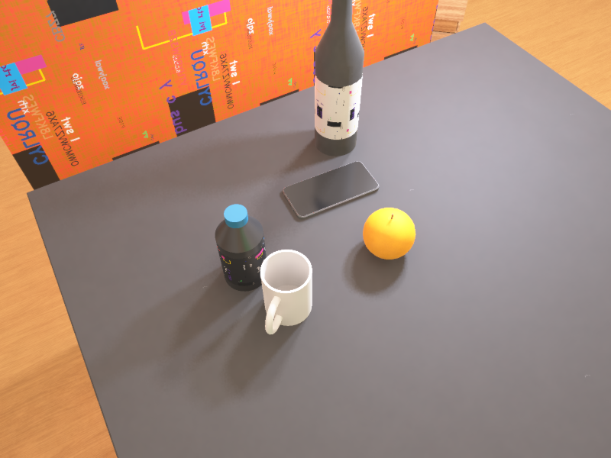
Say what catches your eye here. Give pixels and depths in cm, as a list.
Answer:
- phone (330, 189): 88.5 cm
- bottle (240, 248): 69.7 cm
- mug (286, 278): 76.3 cm

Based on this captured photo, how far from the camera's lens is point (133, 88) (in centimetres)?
105.7

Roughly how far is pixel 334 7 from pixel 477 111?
40.1cm

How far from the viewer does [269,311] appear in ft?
2.200

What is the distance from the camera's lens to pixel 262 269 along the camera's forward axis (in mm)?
694

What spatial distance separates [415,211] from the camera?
86.5 cm

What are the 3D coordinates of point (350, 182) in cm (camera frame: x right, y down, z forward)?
(7.6, -7.8, 89.4)

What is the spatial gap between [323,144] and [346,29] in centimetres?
21.6

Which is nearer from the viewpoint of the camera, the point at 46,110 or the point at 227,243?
the point at 227,243

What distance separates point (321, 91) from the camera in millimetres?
847

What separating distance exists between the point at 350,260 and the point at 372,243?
54mm

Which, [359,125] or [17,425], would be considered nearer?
[359,125]

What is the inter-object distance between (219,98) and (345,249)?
54.9 centimetres

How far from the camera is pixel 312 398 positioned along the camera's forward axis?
2.226 feet

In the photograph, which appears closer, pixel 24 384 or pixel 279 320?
pixel 279 320

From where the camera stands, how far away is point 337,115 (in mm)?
871

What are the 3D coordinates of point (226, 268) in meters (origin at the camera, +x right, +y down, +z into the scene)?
(-0.110, 0.055, 0.741)

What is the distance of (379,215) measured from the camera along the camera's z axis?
774mm
